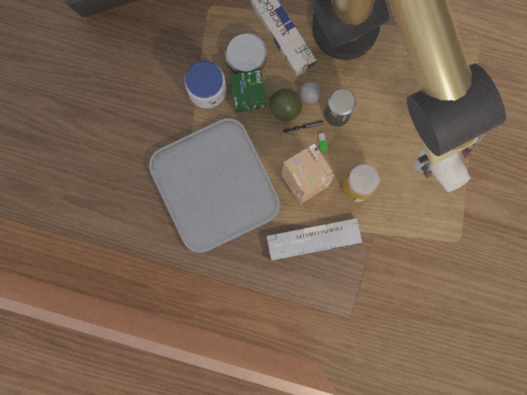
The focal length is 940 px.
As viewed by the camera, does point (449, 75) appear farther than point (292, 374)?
No

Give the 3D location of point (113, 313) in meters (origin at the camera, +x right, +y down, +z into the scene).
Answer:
(-0.357, 0.275, 2.230)

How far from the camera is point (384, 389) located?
2.601 m

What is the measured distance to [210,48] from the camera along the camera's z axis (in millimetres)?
1932

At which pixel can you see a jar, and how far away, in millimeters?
[361, 183], 1774 millimeters

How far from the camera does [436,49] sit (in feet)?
4.477

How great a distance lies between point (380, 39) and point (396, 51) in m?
0.041

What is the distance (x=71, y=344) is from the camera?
102.93 inches

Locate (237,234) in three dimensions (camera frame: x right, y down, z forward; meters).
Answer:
(-0.052, 0.075, 1.873)

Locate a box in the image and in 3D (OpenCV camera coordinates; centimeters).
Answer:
[307,174], at (8.0, -4.3, 170.8)

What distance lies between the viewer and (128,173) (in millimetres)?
1906

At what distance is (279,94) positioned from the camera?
1.861 m

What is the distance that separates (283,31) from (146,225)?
18.85 inches

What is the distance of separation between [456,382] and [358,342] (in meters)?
0.291

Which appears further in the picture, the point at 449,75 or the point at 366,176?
the point at 366,176

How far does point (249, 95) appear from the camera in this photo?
1852 millimetres

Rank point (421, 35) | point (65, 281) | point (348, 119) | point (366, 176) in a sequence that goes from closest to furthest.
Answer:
point (421, 35) < point (366, 176) < point (348, 119) < point (65, 281)

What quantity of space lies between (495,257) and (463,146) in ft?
3.977

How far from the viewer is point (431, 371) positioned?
260.6 centimetres
